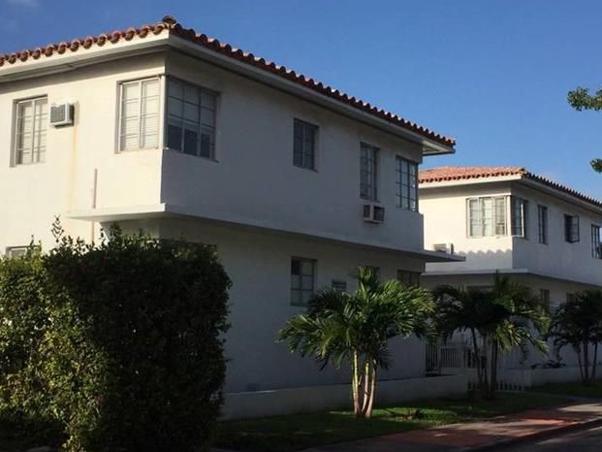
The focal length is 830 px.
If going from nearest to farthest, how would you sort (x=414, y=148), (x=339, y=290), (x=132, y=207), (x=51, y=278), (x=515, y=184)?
(x=51, y=278) → (x=132, y=207) → (x=339, y=290) → (x=414, y=148) → (x=515, y=184)

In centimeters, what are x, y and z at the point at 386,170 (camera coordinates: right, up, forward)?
(201, 132, 1945)

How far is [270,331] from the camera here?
15.5 meters

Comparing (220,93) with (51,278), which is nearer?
(51,278)

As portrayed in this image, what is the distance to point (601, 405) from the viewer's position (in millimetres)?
19366

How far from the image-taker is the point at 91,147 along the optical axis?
14.3 meters

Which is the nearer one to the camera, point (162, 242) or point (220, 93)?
point (162, 242)

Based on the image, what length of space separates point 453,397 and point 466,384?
3.73ft

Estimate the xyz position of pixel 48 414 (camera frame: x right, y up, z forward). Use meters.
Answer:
(-2.92, -2.19, 9.68)

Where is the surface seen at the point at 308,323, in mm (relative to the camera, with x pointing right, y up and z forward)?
(134, -1678, 14264)

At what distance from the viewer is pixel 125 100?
1414cm

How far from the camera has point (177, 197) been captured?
13594mm

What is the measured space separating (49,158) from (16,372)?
5610 mm

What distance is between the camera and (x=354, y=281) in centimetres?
1811

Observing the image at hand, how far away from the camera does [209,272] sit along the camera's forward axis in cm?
978

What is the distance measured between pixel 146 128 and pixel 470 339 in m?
14.1

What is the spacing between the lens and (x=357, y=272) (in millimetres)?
16618

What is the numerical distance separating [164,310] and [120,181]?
5.04 meters

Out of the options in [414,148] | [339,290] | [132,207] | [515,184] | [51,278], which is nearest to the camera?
[51,278]

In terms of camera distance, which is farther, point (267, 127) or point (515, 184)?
point (515, 184)

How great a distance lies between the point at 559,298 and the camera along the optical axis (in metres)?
29.2

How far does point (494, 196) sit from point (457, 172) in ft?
5.86

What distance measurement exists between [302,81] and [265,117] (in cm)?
103
